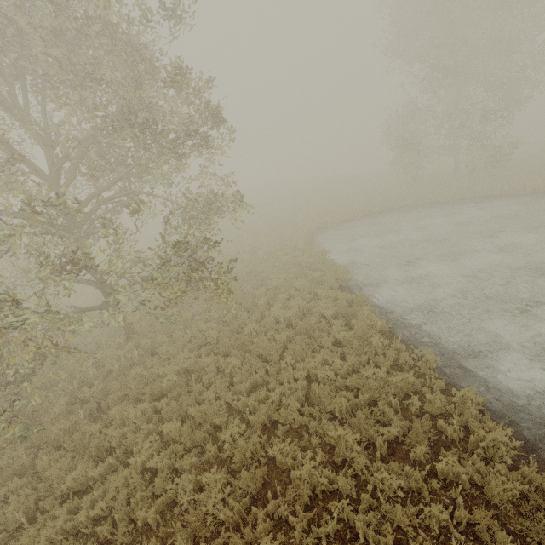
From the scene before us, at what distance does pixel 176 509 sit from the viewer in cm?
546

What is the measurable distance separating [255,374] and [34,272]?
21.1ft

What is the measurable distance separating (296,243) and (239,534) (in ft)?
47.9

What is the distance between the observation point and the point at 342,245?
17.4 metres

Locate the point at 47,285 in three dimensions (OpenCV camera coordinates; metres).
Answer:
(-5.48, 0.32, 6.63)

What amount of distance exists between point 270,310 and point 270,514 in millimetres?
6577

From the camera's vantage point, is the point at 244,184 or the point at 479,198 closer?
the point at 479,198

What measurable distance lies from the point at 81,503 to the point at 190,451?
2287 millimetres

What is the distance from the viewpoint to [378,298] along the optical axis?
11.1 m

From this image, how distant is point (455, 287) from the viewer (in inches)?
436

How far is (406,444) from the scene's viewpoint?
5.79 m

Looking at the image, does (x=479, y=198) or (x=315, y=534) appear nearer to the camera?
(x=315, y=534)

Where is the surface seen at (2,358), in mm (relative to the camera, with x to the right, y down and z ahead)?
(-8023, 2539, 8086)

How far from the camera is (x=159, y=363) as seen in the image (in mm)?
9383

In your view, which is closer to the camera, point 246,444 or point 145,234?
point 246,444

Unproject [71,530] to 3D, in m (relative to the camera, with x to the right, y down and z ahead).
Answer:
(-4.03, 5.18, 5.48)

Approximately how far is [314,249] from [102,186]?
10.8 m

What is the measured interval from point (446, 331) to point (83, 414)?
37.0 feet

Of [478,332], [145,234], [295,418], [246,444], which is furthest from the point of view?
[145,234]

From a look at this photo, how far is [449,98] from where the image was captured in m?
26.0

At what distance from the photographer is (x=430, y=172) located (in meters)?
29.8

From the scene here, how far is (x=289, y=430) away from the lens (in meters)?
6.62

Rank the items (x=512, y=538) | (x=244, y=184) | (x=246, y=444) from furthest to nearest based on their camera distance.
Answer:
(x=244, y=184)
(x=246, y=444)
(x=512, y=538)
